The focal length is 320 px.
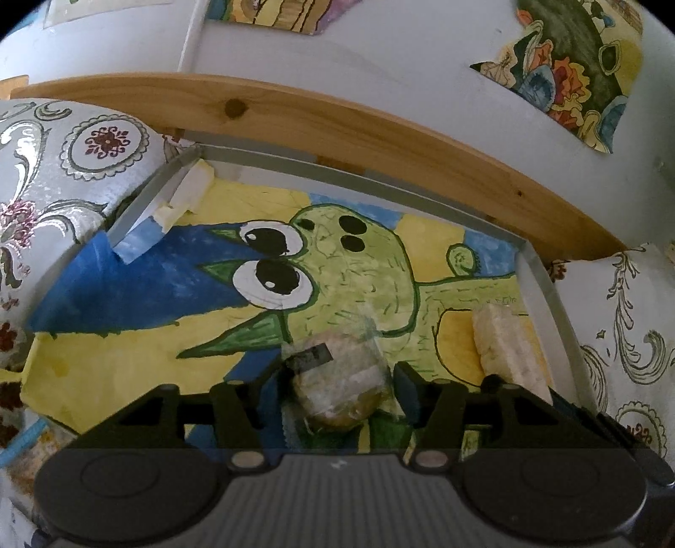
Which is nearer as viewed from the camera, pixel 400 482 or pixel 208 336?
pixel 400 482

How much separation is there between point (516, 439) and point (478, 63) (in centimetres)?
35.9

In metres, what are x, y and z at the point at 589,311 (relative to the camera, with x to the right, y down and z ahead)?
(0.235, 0.018, 0.226)

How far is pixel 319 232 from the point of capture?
0.25 metres

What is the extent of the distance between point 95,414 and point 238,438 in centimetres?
10.8

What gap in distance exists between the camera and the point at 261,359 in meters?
0.17

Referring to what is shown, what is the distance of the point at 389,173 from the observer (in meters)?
0.27

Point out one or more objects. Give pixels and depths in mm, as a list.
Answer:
- round wrapped snack (340, 380): 138 mm
- grey tray (536, 274): 272 mm
- painted sheet (127, 358): 143 mm

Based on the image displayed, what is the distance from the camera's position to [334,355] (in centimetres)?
14.3

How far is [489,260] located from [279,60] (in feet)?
0.99

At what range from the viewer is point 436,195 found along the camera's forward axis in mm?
281

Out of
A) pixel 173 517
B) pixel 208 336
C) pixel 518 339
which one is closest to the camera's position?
pixel 173 517

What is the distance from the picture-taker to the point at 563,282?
0.848ft

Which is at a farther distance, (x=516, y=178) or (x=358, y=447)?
(x=516, y=178)

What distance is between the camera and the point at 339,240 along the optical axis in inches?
9.98

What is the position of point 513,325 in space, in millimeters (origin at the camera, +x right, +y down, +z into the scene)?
(128, 24, 206)

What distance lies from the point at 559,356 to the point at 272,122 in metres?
0.32

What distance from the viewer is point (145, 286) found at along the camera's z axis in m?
0.17
